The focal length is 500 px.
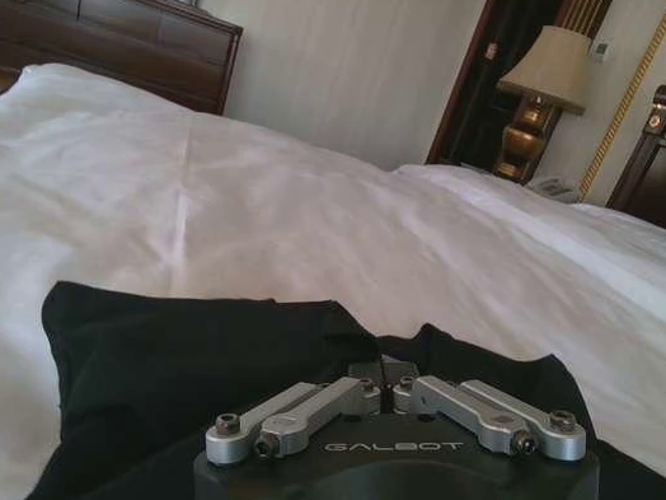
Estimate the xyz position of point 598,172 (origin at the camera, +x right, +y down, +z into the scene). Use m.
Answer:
(1.216, -0.356, 2.250)

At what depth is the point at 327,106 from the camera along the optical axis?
340.9 cm

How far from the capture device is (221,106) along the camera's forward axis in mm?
2773

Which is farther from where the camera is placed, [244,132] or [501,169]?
[501,169]

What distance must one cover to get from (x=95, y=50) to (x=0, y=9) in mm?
405

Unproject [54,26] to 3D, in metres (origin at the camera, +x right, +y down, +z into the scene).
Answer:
(-1.317, -1.058, 2.419)

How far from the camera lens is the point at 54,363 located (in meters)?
0.30

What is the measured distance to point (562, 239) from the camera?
1.06 metres

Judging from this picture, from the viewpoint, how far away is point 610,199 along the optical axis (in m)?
2.11

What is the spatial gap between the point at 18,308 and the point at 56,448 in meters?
0.14

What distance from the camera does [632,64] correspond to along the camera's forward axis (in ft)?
7.19

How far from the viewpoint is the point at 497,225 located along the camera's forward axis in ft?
3.71

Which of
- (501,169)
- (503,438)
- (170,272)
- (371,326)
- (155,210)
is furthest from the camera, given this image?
(501,169)

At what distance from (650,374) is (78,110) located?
991 millimetres

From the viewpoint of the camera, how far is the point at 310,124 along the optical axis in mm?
3427

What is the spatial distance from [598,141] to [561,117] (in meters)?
0.32

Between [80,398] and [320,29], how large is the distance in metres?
3.30

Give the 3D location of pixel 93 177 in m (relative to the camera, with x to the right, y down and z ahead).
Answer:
(-0.284, -0.086, 0.605)

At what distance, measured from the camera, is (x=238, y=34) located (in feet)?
8.72

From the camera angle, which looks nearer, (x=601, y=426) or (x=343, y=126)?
(x=601, y=426)

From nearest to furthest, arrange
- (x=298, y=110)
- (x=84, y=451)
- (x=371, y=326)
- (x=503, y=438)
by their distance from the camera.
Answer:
(x=503, y=438) < (x=84, y=451) < (x=371, y=326) < (x=298, y=110)

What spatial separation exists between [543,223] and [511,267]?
1.298 ft

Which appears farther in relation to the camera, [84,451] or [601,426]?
[601,426]
